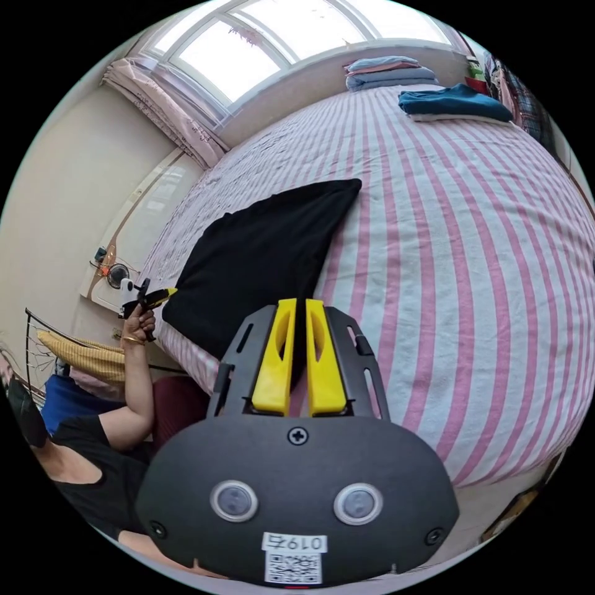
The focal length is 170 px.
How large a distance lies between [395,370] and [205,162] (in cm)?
352.6

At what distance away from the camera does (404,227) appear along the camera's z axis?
25.0cm

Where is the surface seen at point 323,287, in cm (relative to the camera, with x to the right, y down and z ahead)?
(3.9, -2.8, 29.3)

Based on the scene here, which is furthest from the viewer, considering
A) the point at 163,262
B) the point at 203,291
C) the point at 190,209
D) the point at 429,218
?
the point at 190,209

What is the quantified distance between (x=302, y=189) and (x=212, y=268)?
1.232ft

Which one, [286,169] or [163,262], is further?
[163,262]

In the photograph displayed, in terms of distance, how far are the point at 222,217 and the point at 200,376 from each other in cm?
59.5

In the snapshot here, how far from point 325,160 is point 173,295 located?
0.79 meters

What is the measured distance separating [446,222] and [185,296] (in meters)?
0.78

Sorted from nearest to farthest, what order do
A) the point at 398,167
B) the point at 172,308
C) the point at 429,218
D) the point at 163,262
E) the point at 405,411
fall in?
the point at 405,411, the point at 429,218, the point at 398,167, the point at 172,308, the point at 163,262

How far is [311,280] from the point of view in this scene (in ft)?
0.94

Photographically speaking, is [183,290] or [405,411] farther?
[183,290]

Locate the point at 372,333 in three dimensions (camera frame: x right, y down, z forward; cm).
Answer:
(9.6, 4.0, 22.3)

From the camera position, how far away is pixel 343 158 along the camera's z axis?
42.5cm

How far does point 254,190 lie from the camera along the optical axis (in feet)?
2.22

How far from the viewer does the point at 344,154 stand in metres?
0.43

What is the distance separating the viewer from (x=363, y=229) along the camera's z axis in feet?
0.97

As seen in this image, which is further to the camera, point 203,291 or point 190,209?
point 190,209

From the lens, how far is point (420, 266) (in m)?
0.22

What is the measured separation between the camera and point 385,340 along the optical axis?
0.692ft

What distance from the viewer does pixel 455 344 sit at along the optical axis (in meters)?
0.16

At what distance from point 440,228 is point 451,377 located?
0.22 m

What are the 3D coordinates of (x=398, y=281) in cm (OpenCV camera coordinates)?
(14.4, -3.4, 23.4)
